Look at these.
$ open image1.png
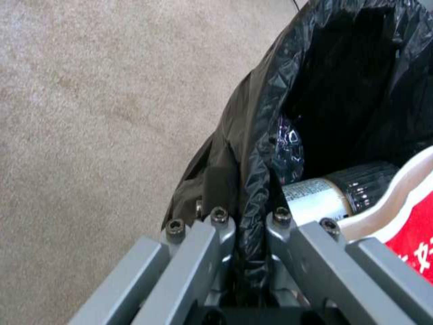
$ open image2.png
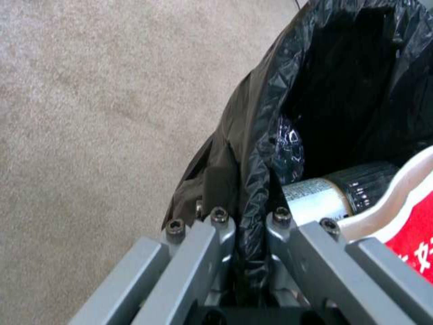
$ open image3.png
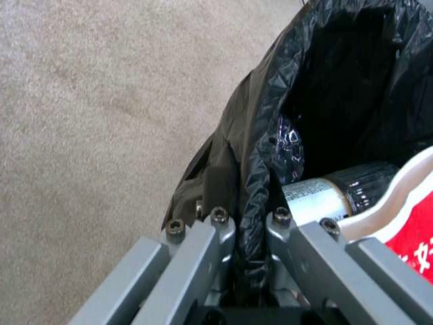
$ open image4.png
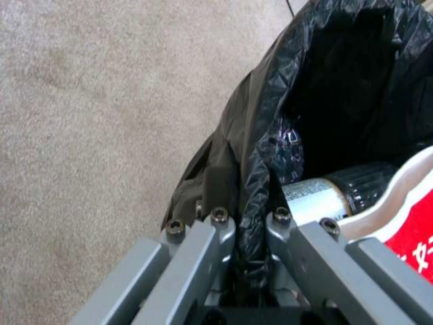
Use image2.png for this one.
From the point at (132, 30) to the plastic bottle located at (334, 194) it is 532 mm.
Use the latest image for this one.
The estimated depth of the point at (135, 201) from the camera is 386 mm.
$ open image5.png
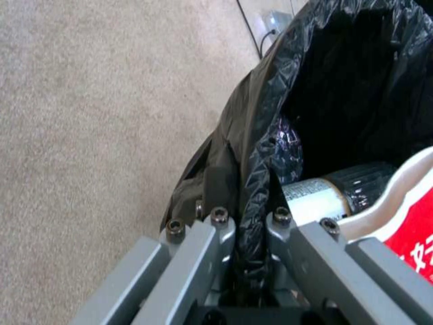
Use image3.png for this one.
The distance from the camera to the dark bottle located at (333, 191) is 150 mm.
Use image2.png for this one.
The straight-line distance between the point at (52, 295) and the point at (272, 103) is 382 mm.
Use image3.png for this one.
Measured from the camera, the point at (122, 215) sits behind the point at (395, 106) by 216 mm.
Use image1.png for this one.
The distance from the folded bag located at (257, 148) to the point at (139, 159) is 384 mm.
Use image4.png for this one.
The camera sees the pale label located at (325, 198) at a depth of 149 mm.
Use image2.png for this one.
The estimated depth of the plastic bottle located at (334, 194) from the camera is 149 mm.
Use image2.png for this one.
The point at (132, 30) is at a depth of 524 mm.
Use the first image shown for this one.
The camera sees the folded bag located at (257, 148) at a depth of 105 mm.
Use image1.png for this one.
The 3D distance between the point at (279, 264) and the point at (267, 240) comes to 9 mm.
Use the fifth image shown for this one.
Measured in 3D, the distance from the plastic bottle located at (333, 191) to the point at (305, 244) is 93 mm.
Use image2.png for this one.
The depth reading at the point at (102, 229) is 375 mm.
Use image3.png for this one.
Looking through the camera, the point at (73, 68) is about 407 mm away.
